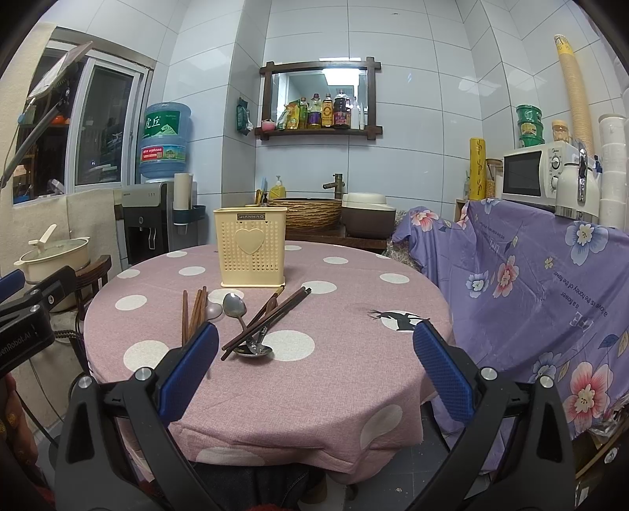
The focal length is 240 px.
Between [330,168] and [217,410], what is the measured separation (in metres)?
1.40

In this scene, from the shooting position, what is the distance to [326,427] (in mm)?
176

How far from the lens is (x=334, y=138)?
4.415ft

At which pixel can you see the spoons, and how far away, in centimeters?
[236, 307], 36.6 centimeters

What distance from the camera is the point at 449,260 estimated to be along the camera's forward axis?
89.1 cm

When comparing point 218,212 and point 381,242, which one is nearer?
point 218,212

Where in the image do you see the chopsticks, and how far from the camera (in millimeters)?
(271,318), 347 millimeters

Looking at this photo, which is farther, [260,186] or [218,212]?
[260,186]

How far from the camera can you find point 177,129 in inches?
36.16

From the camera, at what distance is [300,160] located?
55.70 inches

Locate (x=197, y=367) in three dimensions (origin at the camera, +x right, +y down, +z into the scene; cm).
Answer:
(-4.8, 4.6, 8.2)

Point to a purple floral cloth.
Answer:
(531, 283)

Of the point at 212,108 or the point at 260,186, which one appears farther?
the point at 260,186

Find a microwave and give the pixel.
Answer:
(539, 173)

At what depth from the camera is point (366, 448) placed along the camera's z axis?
0.678 feet

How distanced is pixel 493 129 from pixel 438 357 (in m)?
1.57

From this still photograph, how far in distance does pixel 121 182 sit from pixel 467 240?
1.75 meters

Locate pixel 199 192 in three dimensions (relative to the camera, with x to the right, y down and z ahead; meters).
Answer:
(-0.608, -0.330, 1.150)

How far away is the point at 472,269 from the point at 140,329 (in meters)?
1.16

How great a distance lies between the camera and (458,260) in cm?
90.7

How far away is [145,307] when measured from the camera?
353mm
